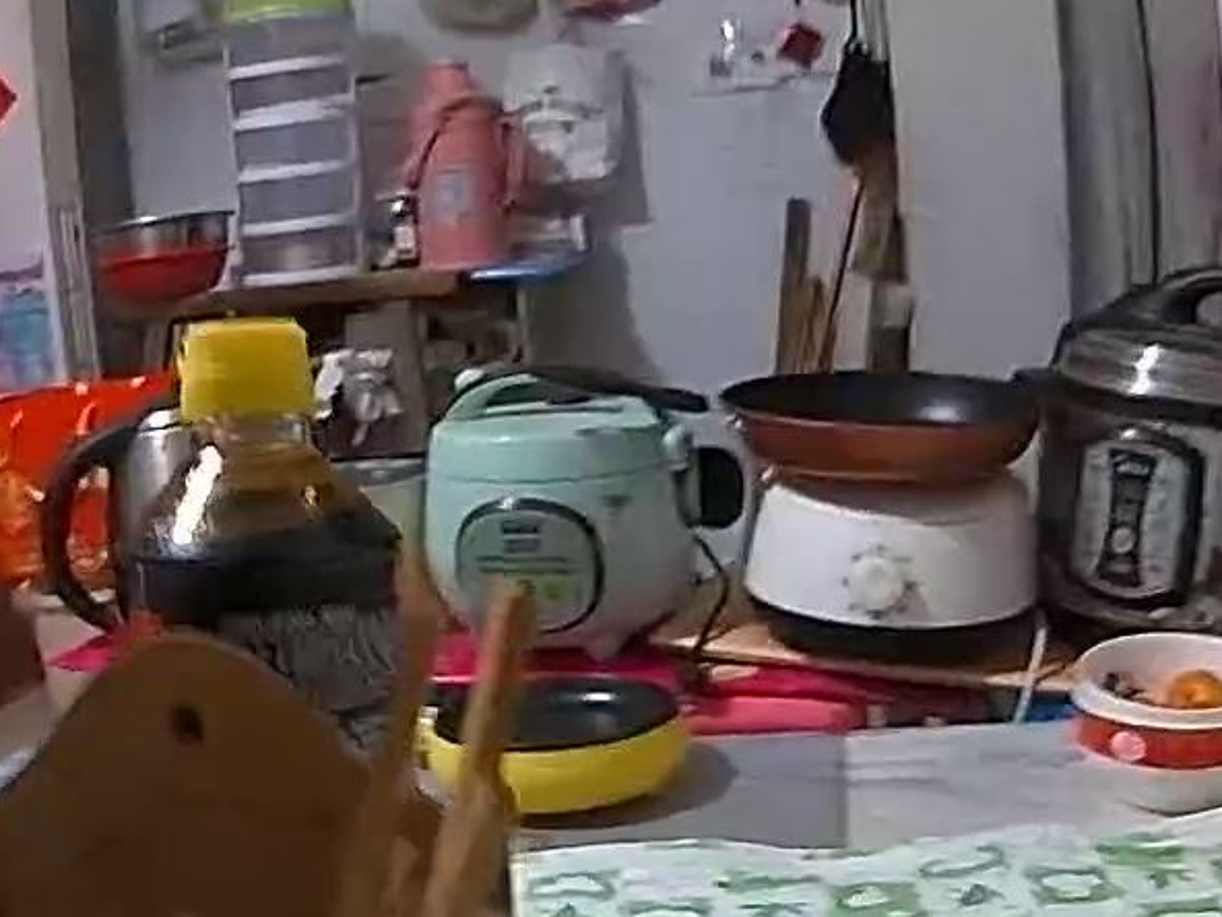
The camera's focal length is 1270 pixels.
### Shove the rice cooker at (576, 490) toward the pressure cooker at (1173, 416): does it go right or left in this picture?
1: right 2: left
1: right

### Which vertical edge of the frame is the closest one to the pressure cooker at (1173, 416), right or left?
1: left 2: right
2: right

